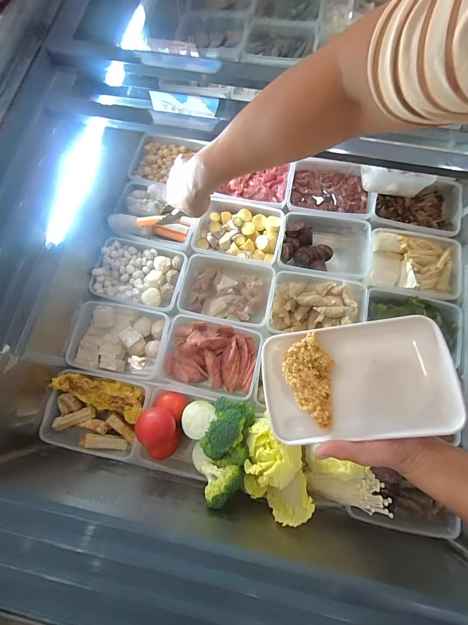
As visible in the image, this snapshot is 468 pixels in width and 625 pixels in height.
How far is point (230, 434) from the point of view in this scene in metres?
0.427

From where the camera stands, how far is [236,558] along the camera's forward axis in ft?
1.050

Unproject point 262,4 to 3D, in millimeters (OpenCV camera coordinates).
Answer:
(77, -817, 771)

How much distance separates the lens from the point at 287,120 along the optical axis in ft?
0.928

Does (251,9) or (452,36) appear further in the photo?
(251,9)

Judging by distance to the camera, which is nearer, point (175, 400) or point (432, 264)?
point (175, 400)

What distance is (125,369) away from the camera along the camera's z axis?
584 millimetres

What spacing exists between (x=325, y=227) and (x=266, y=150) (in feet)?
1.222

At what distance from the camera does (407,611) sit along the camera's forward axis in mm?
308

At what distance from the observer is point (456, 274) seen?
580 mm

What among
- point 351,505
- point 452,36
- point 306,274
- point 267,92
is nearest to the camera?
point 452,36

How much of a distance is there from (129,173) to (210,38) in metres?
0.458

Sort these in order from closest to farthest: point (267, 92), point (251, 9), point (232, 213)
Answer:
point (267, 92)
point (232, 213)
point (251, 9)

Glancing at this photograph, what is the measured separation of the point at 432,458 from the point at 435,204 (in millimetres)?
579

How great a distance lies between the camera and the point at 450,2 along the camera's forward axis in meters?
0.173

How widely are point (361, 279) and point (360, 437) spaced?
33.2cm

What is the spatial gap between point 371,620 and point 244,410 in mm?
258

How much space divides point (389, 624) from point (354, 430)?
7.43 inches

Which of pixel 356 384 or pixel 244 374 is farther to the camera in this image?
pixel 244 374

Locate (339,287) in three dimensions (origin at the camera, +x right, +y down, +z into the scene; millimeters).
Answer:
(204, -48, 561)

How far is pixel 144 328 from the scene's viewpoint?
57.7 centimetres

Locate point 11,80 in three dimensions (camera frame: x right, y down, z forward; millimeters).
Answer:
(-328, -341, 428)

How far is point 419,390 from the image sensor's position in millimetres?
335
